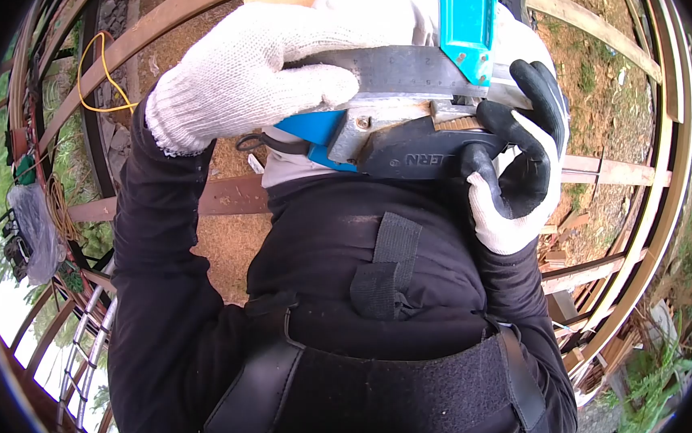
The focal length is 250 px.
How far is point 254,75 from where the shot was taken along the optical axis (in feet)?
0.368

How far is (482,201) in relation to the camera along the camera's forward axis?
0.490ft

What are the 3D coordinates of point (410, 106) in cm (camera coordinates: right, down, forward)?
(4.6, -8.0, 16.3)

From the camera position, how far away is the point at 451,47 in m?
0.123

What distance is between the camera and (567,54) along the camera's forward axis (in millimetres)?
848

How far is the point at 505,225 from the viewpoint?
155 millimetres

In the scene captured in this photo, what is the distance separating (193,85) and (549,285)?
1.209 metres

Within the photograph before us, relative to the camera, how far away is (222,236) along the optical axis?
182.0 centimetres

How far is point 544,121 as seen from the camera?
121mm

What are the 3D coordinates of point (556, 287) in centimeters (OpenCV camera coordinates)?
(93.0, 32.7, 76.8)

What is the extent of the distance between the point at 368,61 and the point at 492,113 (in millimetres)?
91

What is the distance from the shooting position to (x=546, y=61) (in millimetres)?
201

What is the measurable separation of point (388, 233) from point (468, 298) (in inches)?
4.34

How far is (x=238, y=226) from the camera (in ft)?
5.645

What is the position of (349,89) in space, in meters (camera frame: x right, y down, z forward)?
(0.002, -0.088, 0.155)
